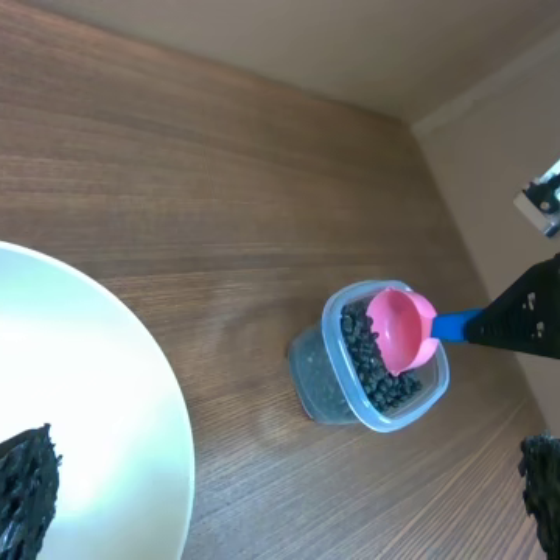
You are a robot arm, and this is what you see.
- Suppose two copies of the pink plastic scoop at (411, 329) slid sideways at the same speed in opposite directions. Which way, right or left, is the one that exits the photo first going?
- Right
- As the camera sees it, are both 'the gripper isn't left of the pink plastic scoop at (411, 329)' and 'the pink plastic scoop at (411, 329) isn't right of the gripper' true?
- No
